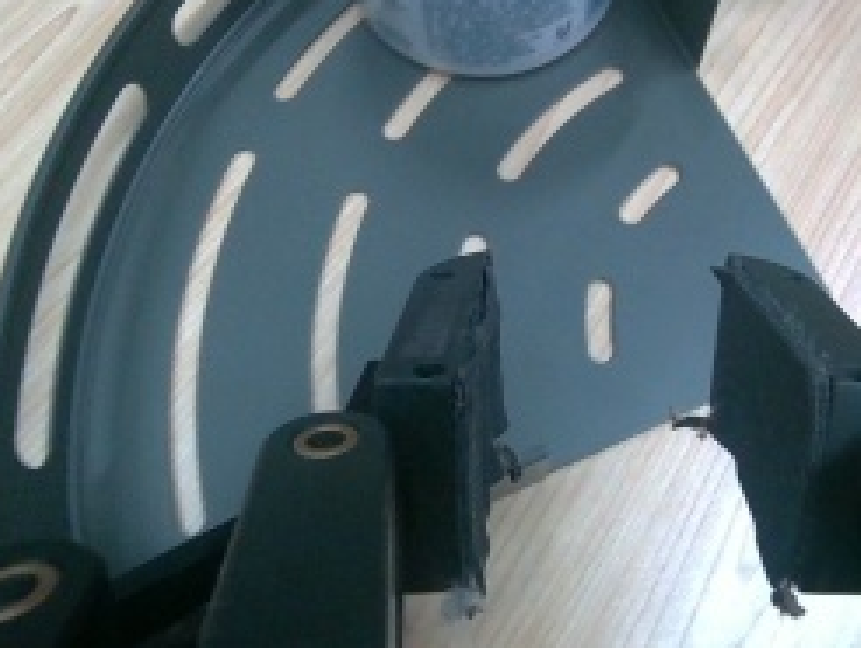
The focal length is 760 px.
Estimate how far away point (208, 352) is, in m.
0.219
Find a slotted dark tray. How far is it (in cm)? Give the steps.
Location: (99, 495)
Endpoints: (9, 265), (711, 102)
Size in the image = sqrt((711 - 9)^2 + (265 - 102)^2) = 721 px
Real size ≈ 20.6 cm
Depth = focal length * real size / size in the image = 760 * 20.6 / 721 = 21.7 cm
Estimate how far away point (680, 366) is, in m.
0.218
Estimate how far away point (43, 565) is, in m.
0.060
